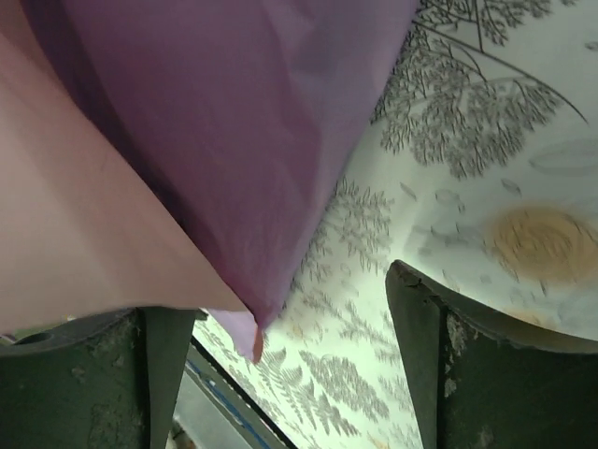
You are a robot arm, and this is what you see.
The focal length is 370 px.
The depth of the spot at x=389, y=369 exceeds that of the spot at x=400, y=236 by 0.050 metres.
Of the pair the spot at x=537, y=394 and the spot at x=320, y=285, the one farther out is the spot at x=320, y=285.
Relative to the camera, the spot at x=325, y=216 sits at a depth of 0.185 metres.
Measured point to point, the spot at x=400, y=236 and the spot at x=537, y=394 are 0.102 metres apart.
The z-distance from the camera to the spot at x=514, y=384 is 0.064 metres.
